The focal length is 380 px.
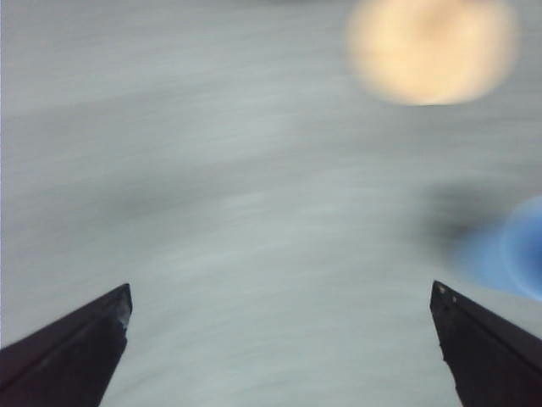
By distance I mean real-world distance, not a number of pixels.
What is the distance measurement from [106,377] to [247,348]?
0.274 m

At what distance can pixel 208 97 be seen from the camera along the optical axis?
0.416 metres

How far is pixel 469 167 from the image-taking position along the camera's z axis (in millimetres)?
386

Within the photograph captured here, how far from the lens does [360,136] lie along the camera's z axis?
397 mm

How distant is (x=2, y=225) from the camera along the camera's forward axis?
1.261 ft

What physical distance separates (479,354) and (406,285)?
0.286m

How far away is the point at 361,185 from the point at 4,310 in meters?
0.364

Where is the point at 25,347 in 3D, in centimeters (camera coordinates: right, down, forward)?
(-5.5, 3.1, 8.2)

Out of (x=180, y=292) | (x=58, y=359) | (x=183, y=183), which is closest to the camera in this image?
(x=58, y=359)

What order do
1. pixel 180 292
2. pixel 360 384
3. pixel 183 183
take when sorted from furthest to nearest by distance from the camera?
pixel 183 183 → pixel 180 292 → pixel 360 384

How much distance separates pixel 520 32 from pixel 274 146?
27.7 centimetres

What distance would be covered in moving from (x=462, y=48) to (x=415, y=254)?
0.687 feet

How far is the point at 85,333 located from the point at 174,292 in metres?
0.294

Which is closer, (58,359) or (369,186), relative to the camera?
(58,359)

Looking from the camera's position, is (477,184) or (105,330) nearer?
(105,330)

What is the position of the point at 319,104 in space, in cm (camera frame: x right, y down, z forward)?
(4.0, -10.4, 40.7)

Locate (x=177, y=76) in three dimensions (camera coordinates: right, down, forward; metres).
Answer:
(-0.114, -0.138, 0.422)

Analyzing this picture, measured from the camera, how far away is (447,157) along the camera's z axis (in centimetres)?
38.9

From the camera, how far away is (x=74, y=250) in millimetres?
383

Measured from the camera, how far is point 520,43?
0.393 m

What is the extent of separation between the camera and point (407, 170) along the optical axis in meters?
0.388

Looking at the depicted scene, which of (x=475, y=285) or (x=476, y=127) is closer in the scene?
(x=475, y=285)

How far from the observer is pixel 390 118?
39.8 centimetres
